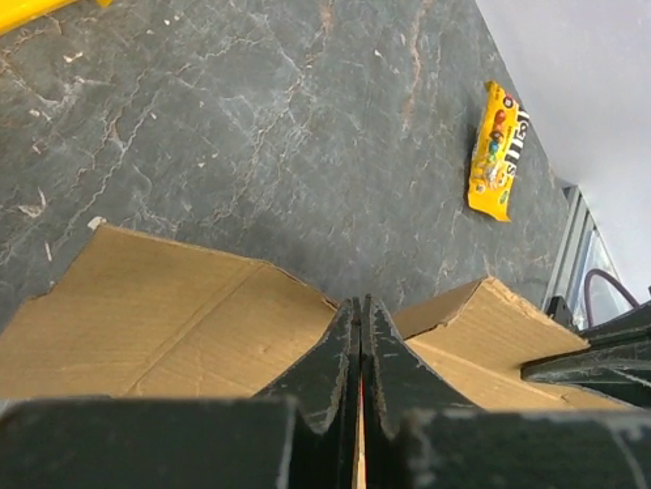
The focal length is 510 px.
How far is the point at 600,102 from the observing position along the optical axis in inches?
23.52

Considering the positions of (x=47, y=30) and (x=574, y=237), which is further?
(x=574, y=237)

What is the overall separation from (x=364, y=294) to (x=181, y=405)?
12.39 inches

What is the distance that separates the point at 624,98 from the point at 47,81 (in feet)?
1.981

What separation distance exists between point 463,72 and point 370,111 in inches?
7.01

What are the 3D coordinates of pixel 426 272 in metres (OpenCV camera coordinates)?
(0.081, 0.022, 0.403)

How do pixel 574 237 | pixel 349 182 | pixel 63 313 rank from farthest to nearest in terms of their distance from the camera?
pixel 574 237
pixel 349 182
pixel 63 313

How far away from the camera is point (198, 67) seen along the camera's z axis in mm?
285

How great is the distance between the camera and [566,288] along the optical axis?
60.3cm

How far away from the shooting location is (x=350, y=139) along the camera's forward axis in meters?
0.366

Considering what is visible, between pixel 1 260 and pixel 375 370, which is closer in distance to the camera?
pixel 375 370

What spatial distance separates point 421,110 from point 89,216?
299mm

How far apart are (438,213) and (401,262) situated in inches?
2.89

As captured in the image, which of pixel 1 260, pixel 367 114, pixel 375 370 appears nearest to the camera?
pixel 375 370

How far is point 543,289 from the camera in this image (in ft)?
1.825

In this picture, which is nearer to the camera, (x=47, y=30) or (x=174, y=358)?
(x=174, y=358)

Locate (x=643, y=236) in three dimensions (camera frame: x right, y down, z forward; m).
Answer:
(0.455, -0.012, 0.694)

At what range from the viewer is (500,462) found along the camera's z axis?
30mm

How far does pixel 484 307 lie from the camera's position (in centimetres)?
18.0

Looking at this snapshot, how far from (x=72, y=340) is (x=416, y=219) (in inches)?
11.37

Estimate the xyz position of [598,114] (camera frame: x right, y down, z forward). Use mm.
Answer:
(339, -162, 608)

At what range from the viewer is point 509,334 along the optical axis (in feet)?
0.663

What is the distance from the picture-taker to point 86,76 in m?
0.241
